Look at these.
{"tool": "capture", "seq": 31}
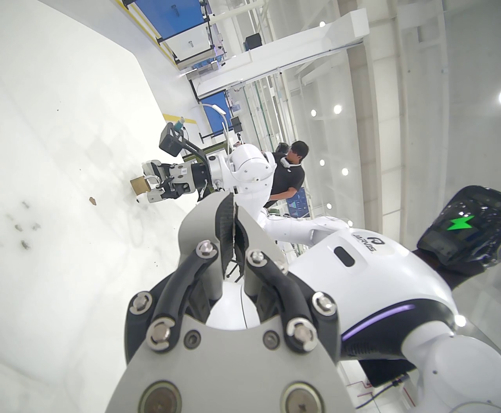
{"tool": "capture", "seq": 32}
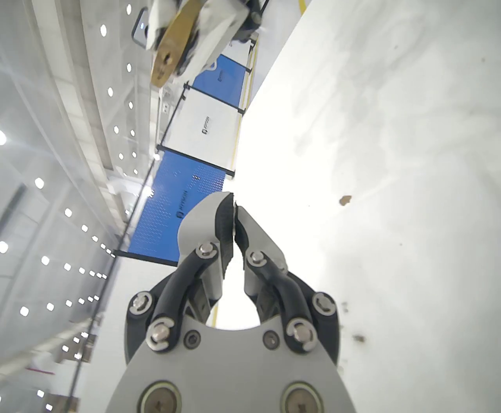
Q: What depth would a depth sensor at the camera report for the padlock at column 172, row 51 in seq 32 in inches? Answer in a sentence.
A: The padlock at column 172, row 51 in seq 32 sits about 3.8 inches away.
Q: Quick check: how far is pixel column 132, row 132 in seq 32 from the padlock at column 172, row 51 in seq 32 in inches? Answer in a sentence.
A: It comes to 215.1 inches.
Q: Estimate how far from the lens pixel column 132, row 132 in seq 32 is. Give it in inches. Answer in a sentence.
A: The camera is 179.4 inches from pixel column 132, row 132 in seq 32.
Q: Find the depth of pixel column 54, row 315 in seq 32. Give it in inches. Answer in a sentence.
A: The camera is 141.2 inches from pixel column 54, row 315 in seq 32.
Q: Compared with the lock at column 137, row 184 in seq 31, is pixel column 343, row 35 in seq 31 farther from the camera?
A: Yes
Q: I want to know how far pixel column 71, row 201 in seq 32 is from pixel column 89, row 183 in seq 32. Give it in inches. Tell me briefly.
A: About 23.0 inches, straight-line.
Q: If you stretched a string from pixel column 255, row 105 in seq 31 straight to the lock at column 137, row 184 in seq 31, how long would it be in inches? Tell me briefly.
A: approx 232.8 inches
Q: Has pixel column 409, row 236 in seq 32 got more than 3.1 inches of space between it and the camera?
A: Yes
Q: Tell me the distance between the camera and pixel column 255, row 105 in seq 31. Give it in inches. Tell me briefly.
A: About 214.1 inches.
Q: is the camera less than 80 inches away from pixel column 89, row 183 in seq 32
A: No
